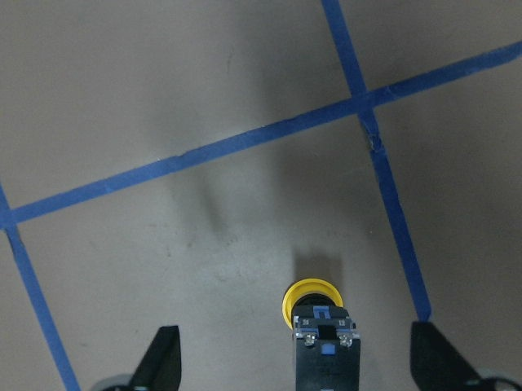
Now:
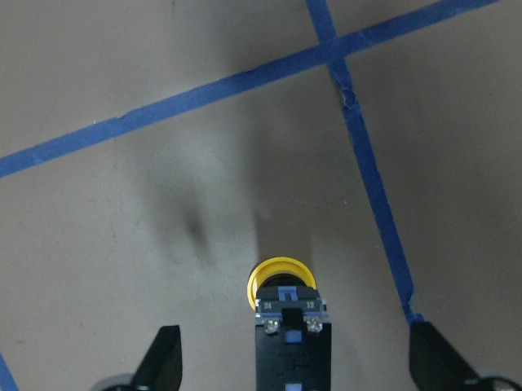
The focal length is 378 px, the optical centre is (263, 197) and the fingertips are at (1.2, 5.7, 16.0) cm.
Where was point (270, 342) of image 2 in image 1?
[308, 353]
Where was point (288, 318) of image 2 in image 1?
[323, 334]
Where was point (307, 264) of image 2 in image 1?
[336, 286]
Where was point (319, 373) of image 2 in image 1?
[349, 381]
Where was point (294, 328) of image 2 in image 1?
[328, 342]
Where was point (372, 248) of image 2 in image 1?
[394, 274]
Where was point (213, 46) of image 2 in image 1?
[260, 98]
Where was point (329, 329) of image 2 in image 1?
[359, 344]
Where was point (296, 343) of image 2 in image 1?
[330, 354]
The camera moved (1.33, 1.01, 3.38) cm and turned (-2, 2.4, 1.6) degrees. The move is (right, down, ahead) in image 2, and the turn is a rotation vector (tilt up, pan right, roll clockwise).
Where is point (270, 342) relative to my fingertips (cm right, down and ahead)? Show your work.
In image 1: (308, 353)
Lens distortion: small
With the camera's turn undone = (308, 353) rotated by (2, -2.4, -1.6) degrees = (296, 336)
Disparity in x = 296 - 270 = 26 px
Pixels from centre = 296 - 263 = 33 px
Depth = (focal length · move right - pixels from centre · move ahead) / disparity = (378 · 1.33 - 33 · 3.38) / 26 = (502.74 - 111.54) / 26 = 391.2 / 26 = 15.0 cm
Right of the camera = (x - centre x) · depth / focal length = (270 - 263) · 15.0 / 378 = 0.3 cm
Down from the camera = (y - centre y) · depth / focal length = (342 - 197) · 15.0 / 378 = 5.8 cm
Offset = (right, down, depth) - fingertips = (0.3, 5.8, 15.0) - (1.2, 5.7, 16.0) = (-0.9, 0.1, -1.0) cm
If I closed now, would that point be between the fingertips? yes
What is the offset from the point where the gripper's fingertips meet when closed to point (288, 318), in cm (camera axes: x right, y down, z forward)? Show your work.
In image 1: (323, 334)
Lens distortion: small
With the camera's turn undone = (323, 334) rotated by (2, -2.4, -1.6) degrees = (310, 317)
Disparity in x = 310 - 288 = 22 px
Pixels from centre = 310 - 263 = 47 px
Depth = (focal length · move right - pixels from centre · move ahead) / disparity = (378 · 1.33 - 47 · 3.38) / 22 = (502.74 - 158.86) / 22 = 343.88 / 22 = 15.6 cm
Right of the camera = (x - centre x) · depth / focal length = (288 - 263) · 15.6 / 378 = 1.0 cm
Down from the camera = (y - centre y) · depth / focal length = (318 - 197) · 15.6 / 378 = 5.0 cm
Offset = (right, down, depth) - fingertips = (1.0, 5.0, 15.6) - (1.2, 5.7, 16.0) = (-0.2, -0.7, -0.4) cm
If I closed now, would that point be between the fingertips? yes
